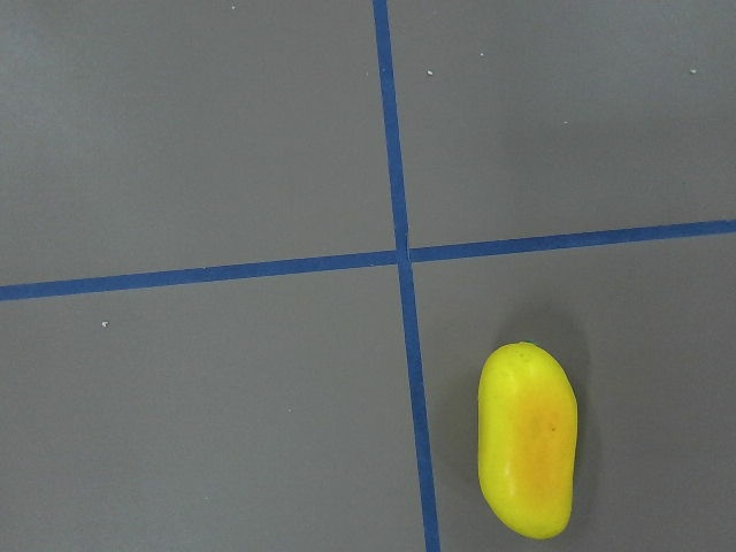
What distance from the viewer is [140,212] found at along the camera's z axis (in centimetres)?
37.1

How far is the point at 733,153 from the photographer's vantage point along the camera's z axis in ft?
1.256

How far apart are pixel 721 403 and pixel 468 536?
7.97 inches

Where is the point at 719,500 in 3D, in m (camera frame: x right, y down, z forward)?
(0.248, 0.157, 0.374)

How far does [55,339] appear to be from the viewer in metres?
0.367

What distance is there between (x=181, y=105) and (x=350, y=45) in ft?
0.414

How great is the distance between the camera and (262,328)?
0.371 m

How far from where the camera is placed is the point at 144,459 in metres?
0.366

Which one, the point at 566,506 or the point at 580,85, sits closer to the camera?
the point at 566,506

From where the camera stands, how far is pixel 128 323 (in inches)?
14.52

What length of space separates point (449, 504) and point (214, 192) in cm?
27.1

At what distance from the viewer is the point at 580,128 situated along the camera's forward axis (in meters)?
0.381

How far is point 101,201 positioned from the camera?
37.1 centimetres

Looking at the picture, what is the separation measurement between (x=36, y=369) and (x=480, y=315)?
309 millimetres

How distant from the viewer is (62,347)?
36.7 cm

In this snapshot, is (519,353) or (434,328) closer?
(519,353)

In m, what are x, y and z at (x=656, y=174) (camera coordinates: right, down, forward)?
(0.206, -0.074, 0.381)

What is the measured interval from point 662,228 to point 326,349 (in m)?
0.254

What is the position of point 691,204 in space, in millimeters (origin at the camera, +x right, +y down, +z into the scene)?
(232, -53, 381)

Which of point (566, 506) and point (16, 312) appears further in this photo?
point (16, 312)

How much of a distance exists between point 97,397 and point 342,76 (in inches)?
11.05
